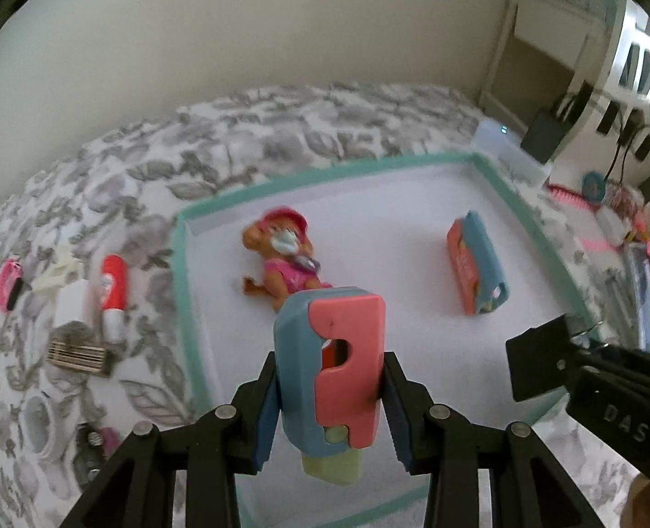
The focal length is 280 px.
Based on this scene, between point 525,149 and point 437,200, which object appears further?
point 525,149

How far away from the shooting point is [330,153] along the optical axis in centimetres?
27.6

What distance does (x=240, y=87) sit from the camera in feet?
1.286

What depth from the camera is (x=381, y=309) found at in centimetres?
9.7

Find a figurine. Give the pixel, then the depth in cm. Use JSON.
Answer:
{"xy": [285, 257], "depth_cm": 17.6}

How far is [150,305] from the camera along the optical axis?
0.186m

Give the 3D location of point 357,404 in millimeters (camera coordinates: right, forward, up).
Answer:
(12, 96, -53)

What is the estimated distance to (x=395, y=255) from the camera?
20.9cm

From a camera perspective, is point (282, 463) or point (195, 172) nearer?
point (282, 463)

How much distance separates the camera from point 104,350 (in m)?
0.152

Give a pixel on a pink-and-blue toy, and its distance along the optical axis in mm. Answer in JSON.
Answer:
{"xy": [330, 372], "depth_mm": 94}

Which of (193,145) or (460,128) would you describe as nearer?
(193,145)

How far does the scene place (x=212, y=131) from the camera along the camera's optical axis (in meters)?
0.308

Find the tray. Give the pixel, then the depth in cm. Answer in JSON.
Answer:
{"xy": [184, 294], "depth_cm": 16.5}

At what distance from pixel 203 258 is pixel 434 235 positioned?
187 mm

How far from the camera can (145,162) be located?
0.282m

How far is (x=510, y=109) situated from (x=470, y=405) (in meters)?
0.535

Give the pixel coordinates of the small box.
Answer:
(79, 356)

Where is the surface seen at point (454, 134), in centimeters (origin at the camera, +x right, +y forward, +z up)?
(17.1, 31.9, 17.6)

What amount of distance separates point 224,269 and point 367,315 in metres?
0.138

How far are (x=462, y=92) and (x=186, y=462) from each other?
66.7 cm
